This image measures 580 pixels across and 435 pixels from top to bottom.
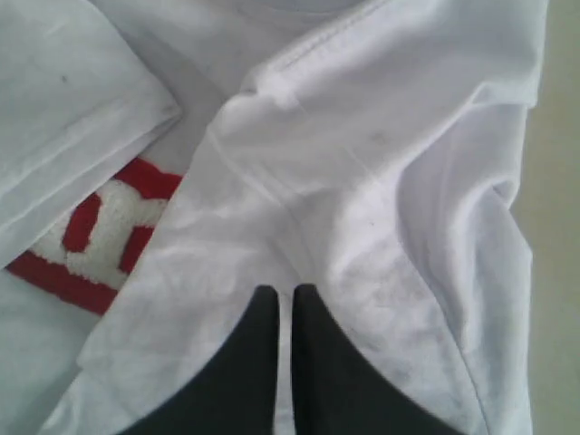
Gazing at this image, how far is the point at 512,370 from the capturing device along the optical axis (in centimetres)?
15.9

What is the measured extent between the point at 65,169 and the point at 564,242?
189 millimetres

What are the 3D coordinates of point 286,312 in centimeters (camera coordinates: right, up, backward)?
(0.0, -2.6, -10.5)

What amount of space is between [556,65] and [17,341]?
231mm

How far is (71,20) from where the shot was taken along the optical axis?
0.17 meters

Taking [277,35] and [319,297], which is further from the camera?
[277,35]

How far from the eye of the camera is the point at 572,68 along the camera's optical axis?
16.0 cm

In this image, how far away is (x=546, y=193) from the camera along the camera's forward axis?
16.3 centimetres

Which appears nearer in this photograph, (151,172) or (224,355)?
(224,355)

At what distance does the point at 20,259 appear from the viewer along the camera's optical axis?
0.18 m

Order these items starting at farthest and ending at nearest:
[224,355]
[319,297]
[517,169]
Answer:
1. [517,169]
2. [319,297]
3. [224,355]

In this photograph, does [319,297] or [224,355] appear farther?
[319,297]

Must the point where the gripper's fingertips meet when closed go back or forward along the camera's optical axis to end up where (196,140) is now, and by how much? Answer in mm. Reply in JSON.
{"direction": "forward", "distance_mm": 57}

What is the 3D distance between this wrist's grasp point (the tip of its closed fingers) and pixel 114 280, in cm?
9.3

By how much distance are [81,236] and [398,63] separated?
0.464 feet

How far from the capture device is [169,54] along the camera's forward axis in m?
0.18

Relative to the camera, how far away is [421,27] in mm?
165

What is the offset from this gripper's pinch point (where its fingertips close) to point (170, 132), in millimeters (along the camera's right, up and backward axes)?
(-46, 58, -58)

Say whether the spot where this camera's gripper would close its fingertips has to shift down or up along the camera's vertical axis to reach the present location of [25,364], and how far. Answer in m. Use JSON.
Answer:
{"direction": "down", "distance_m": 0.034}

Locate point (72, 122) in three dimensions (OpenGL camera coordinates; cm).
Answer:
(-8.4, 3.0, -17.6)

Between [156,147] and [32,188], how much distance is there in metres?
0.05

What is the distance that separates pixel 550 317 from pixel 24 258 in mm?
206

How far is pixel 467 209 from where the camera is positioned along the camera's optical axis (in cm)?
16.0

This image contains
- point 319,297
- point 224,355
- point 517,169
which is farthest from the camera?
point 517,169

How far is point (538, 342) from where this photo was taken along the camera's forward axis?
0.549 ft

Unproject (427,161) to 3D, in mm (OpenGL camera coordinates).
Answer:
(51, 14, -166)

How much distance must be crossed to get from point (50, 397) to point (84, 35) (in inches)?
5.65
